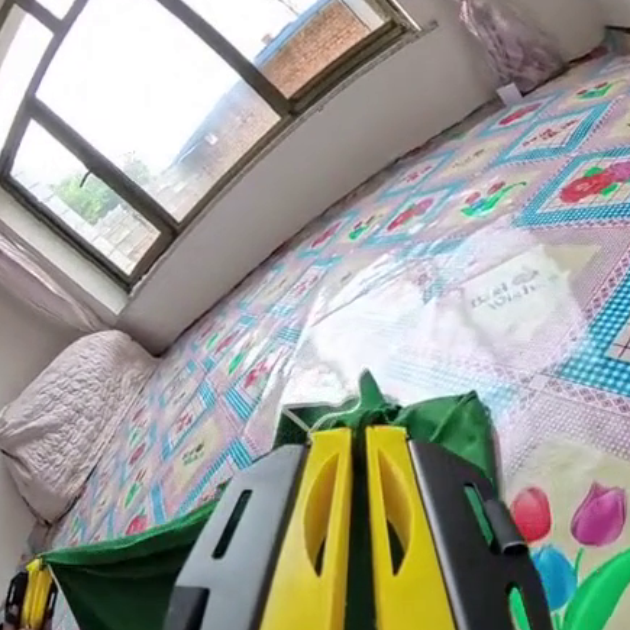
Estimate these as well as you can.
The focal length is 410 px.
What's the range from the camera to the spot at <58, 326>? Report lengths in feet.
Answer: 10.6
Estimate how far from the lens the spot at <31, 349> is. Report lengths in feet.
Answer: 10.1
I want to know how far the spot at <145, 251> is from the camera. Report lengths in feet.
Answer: 10.4
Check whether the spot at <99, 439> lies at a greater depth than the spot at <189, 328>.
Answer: no
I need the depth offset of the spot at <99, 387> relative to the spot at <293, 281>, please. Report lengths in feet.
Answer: 3.6
